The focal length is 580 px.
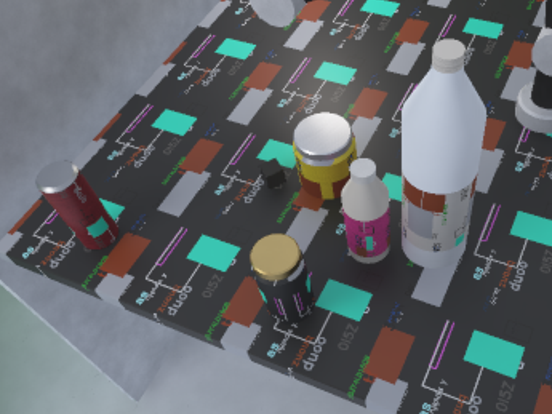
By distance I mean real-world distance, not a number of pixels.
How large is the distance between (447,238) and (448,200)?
76 millimetres

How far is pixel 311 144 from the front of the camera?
2.597 ft

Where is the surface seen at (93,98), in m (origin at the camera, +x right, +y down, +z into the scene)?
(-0.307, -0.183, 1.073)

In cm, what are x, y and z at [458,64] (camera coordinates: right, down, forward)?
(16.9, -13.2, 53.2)

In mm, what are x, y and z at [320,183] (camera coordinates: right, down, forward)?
(64, -33, 818)

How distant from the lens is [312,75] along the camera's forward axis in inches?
40.44

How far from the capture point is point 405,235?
0.73 m

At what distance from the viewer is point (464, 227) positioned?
0.70m

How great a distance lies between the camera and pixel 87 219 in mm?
814

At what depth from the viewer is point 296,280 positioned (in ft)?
2.17

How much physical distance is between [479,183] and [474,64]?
26.4 cm

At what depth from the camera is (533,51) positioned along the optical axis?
77.5cm

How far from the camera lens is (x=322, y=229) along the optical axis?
2.688 feet

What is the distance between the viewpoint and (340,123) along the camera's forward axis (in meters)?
0.81
